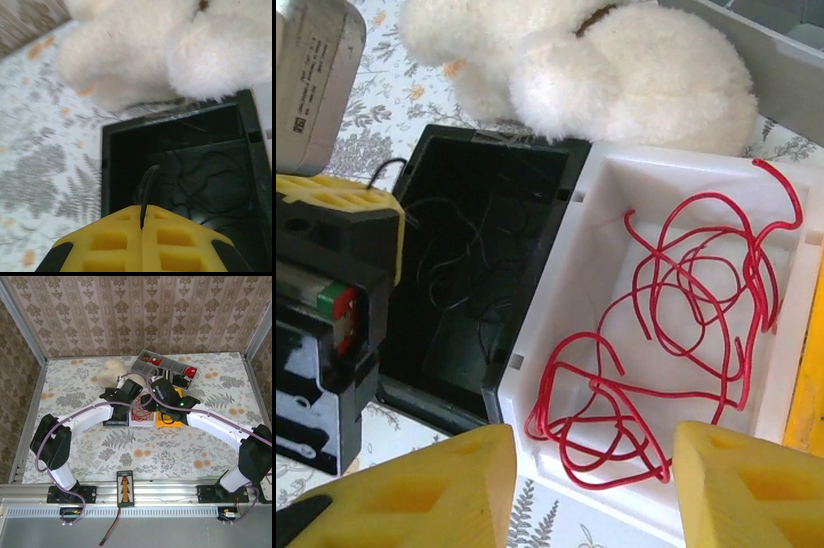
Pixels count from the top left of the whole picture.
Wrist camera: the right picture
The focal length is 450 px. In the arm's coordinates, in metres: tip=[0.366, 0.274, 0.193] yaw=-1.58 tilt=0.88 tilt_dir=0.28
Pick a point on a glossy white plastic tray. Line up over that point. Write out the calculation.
Glossy white plastic tray: at (614, 228)
Going straight down, the gripper lands at: (694, 451)
Offset right in the image ≈ -0.031 m
Offset up in the image ≈ 0.125 m
Image right, in the arm's axes = (cos(yaw), sin(yaw)) = (cos(-1.58), sin(-1.58)) = (-0.009, -1.000)
Image up, in the arm's axes = (-sin(yaw), cos(yaw)) = (1.000, -0.009)
Move = offset right · image right + offset up · image up = -0.031 · (-0.009, -1.000) + 0.125 · (1.000, -0.009) = (0.125, 0.030) m
Target = tip + move = (0.366, 0.274) + (0.125, 0.030) = (0.491, 0.304) m
Distance to move = √(0.125² + 0.030²) = 0.129 m
Lined up before moving (within 0.02 m)? 0.129 ≥ 0.02, so no
